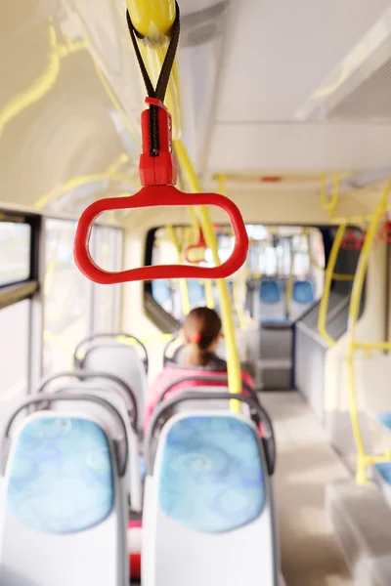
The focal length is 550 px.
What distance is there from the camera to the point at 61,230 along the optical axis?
387cm

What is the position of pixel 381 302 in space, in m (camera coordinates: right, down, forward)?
(1.96, 0.10, 5.76)

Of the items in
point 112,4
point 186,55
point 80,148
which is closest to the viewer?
point 112,4

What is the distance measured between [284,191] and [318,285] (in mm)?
4602

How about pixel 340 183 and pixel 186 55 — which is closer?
pixel 186 55

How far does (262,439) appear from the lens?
208cm

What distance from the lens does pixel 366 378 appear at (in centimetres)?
475

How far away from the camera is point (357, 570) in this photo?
118 inches

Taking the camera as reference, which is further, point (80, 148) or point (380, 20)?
point (80, 148)

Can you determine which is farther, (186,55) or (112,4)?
(186,55)

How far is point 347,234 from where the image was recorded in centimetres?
609

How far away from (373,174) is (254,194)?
5.56ft

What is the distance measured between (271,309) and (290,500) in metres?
5.39

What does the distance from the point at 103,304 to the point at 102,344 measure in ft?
5.66

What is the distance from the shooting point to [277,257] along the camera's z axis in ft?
33.9

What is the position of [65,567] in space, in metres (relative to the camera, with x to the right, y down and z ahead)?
(-0.47, 0.99, 1.98)

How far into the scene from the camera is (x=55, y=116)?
79.3 inches

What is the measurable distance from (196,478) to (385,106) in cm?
165

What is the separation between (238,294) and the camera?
10.1m

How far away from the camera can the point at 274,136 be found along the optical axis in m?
3.03

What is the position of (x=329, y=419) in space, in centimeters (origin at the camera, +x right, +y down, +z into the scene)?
(131, 123, 534)

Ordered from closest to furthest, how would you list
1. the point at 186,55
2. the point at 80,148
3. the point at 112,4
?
1. the point at 112,4
2. the point at 186,55
3. the point at 80,148

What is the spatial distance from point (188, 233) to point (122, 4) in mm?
6878
